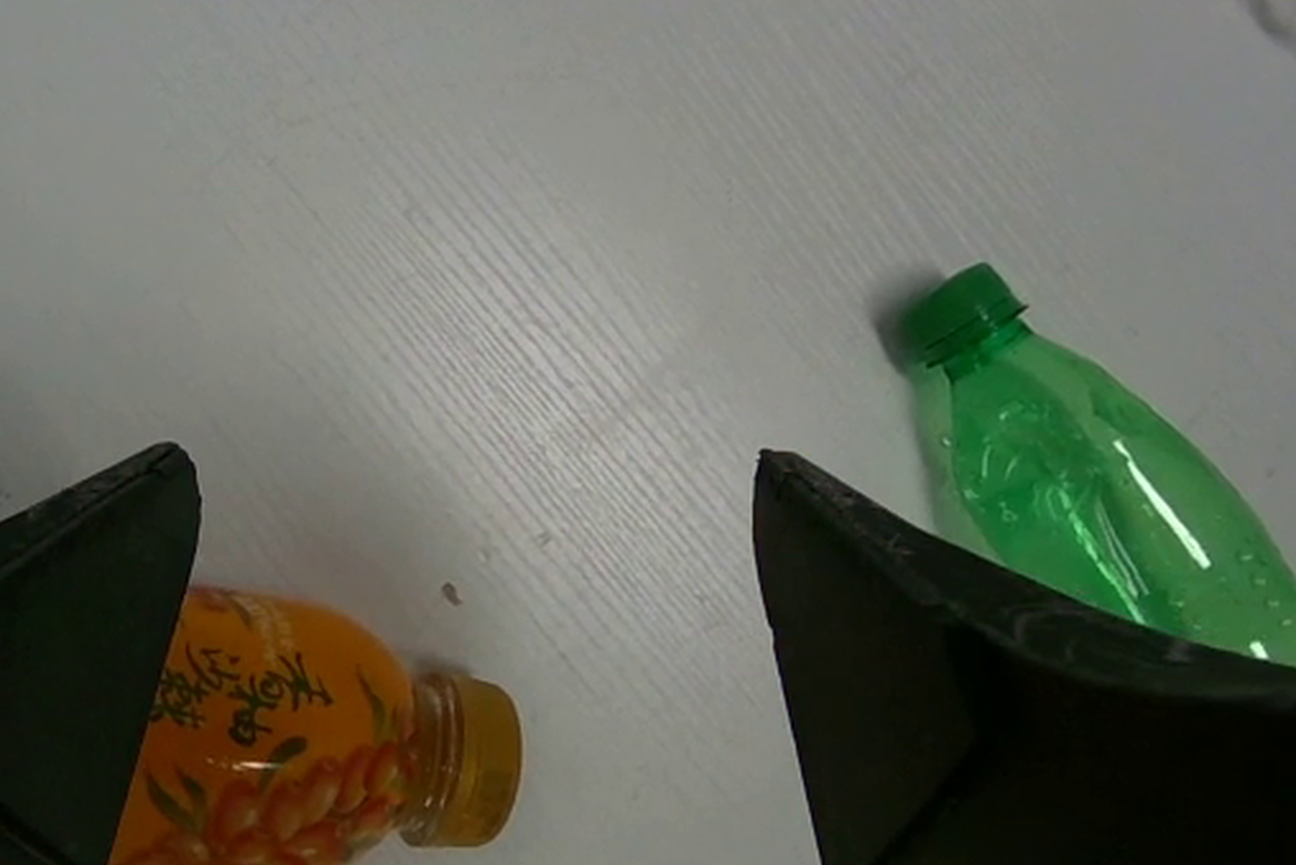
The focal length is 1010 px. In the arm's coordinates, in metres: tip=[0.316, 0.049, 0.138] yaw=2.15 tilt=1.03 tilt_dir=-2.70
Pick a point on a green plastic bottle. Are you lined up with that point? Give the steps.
Green plastic bottle: at (1085, 503)
Where the gripper would land if it went straight down: (382, 477)
Error right in the picture ≈ 0.186 m
Error up in the picture ≈ -0.007 m
Picture right, in the arm's axes = (cos(yaw), sin(yaw)) = (cos(2.15), sin(2.15)) = (-0.547, 0.837)
Picture up, in the arm's axes = (-sin(yaw), cos(yaw)) = (-0.837, -0.547)
Move = error right · picture right + error up · picture up = 0.186 · (-0.547, 0.837) + (-0.007) · (-0.837, -0.547) = (-0.096, 0.160) m
New position = tip + move = (0.316, 0.049) + (-0.096, 0.160) = (0.220, 0.209) m
Distance to move = √((-0.096)² + 0.160²) = 0.187 m
Lined up (within 0.02 m)? 0.187 ≥ 0.02, so no
